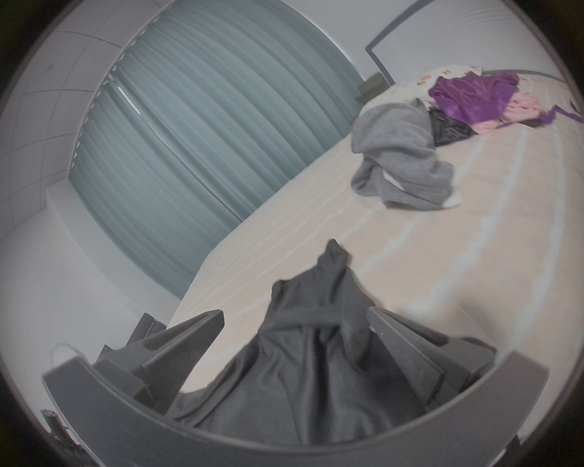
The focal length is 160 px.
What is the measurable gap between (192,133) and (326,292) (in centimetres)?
155.2

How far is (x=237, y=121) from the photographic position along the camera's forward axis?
1065 mm

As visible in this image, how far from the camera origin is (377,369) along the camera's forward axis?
8.6 centimetres

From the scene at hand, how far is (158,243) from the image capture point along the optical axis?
4.958 ft

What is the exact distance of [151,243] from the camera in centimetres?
149.4

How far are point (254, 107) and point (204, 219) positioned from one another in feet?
3.606

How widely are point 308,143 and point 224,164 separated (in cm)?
74.0

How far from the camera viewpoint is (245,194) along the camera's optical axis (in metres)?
1.356

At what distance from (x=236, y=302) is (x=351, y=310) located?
0.893ft

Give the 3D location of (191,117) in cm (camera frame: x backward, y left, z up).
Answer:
(-99.3, 84.3, 98.2)

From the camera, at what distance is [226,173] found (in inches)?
49.29

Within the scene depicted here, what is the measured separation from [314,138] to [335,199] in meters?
1.102

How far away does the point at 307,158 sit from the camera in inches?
49.46

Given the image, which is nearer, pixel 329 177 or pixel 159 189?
pixel 329 177

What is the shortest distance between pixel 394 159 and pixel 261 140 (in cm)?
125.1

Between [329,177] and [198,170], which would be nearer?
[329,177]

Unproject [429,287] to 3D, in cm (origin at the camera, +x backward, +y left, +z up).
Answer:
(-10.5, -12.0, -4.6)

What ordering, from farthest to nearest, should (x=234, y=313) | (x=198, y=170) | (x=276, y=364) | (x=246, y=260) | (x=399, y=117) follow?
(x=198, y=170), (x=246, y=260), (x=234, y=313), (x=399, y=117), (x=276, y=364)

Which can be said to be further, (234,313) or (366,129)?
(234,313)

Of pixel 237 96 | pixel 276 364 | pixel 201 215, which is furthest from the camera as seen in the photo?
pixel 201 215

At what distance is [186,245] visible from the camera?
1.548m

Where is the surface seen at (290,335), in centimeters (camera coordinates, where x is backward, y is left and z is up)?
(-15.3, 0.1, -11.0)

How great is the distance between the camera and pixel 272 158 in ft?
4.049
